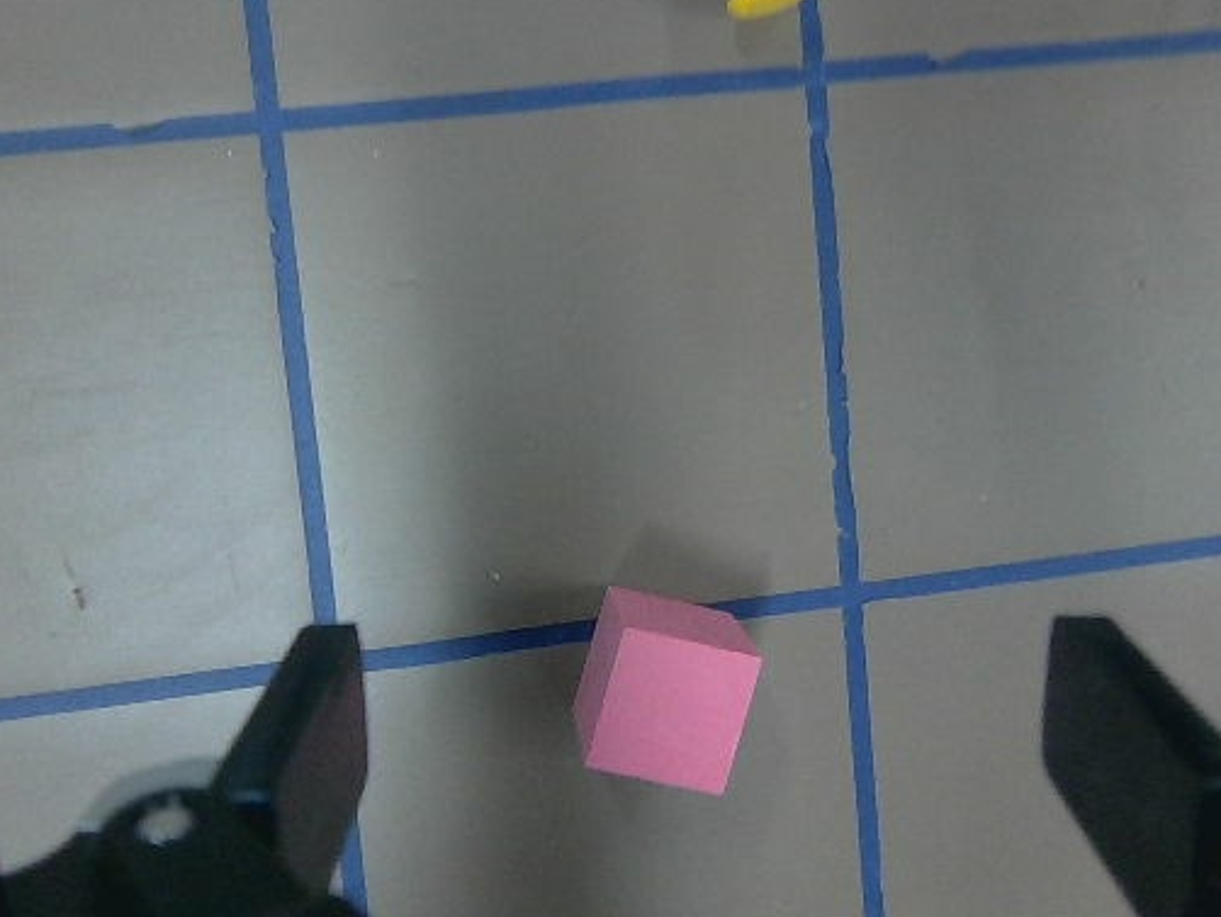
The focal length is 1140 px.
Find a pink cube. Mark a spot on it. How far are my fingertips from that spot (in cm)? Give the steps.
Where the fingertips would meet: at (700, 644), depth ~ 15.9 cm
Pink cube: at (662, 701), depth ~ 45.5 cm
Forward = object depth - fingertip depth = 45.5 - 15.9 = 29.6 cm
Right of the fingertips ~ 0.6 cm
Down from the fingertips ~ 9.5 cm
Total distance = sqrt(forward**2 + right**2 + down**2) = sqrt(29.6**2 + 0.6**2 + 9.5**2) = 31.1 cm
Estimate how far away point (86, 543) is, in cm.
48.1
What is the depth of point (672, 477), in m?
0.509
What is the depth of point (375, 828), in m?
0.506
